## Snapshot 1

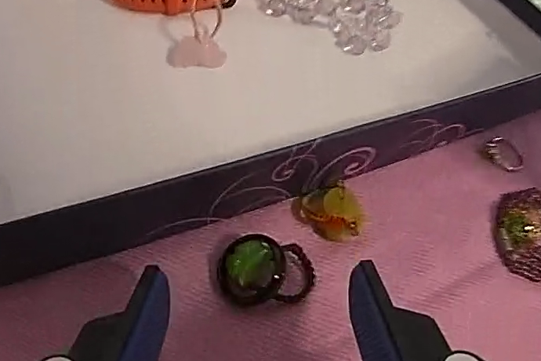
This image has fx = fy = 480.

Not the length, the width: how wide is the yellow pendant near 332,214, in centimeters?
1.9 cm.
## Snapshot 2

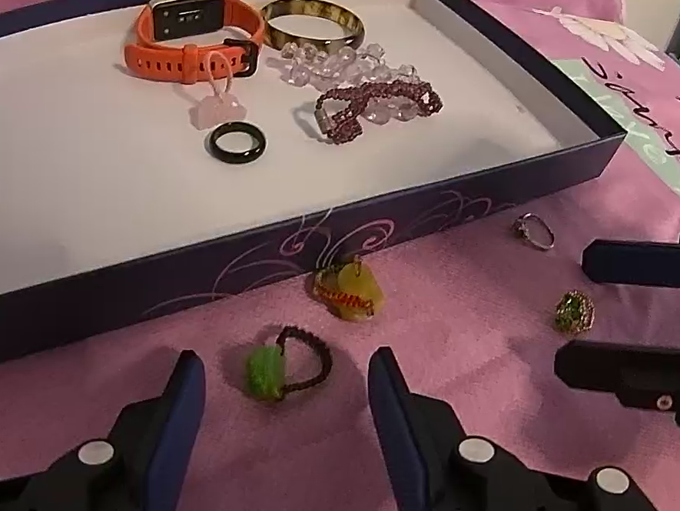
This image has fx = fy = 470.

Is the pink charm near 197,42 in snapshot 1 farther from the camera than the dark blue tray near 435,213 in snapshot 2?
Yes.
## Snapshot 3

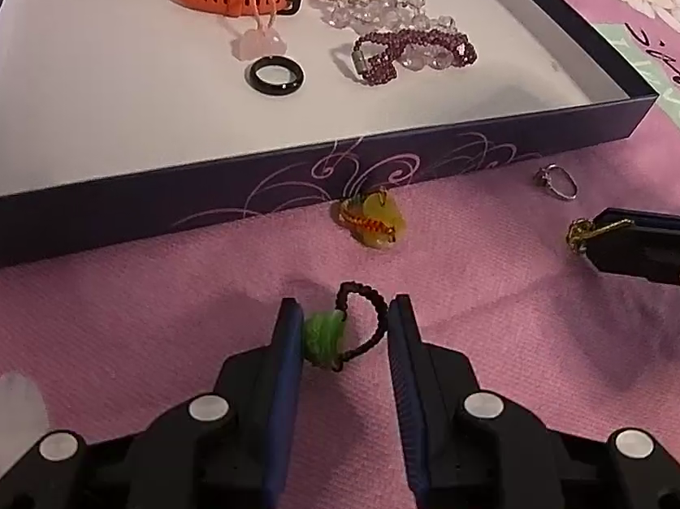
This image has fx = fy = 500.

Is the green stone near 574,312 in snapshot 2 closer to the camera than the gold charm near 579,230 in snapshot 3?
Yes.
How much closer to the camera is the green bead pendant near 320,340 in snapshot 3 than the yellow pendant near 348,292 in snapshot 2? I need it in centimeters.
2.2 cm.
